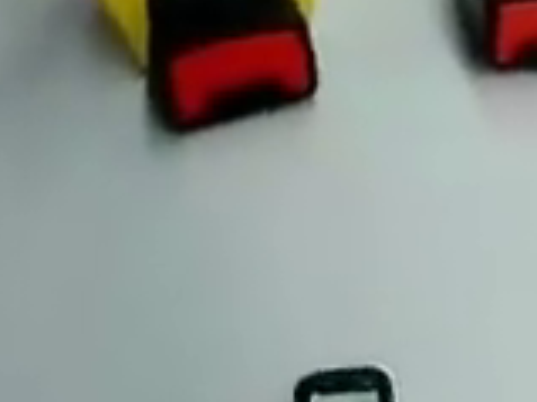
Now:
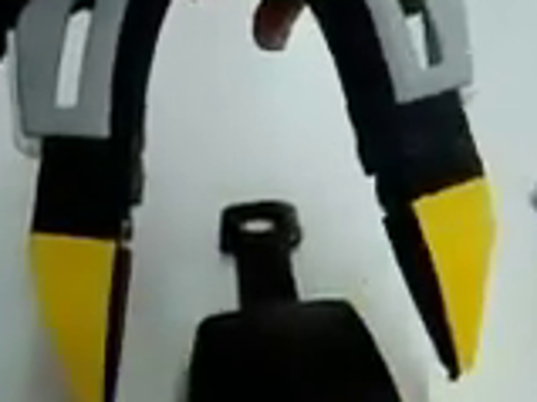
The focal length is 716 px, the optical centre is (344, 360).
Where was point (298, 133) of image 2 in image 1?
out of view
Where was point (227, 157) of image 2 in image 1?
out of view
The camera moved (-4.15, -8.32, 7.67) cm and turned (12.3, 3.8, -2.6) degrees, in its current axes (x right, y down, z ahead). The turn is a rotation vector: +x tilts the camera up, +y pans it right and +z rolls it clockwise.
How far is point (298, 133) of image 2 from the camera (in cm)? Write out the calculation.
Match in image 1: out of view, so can't triangulate
Depth ≈ 32.3 cm
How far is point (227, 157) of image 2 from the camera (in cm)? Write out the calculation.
Match in image 1: out of view, so can't triangulate
Depth ≈ 30.7 cm
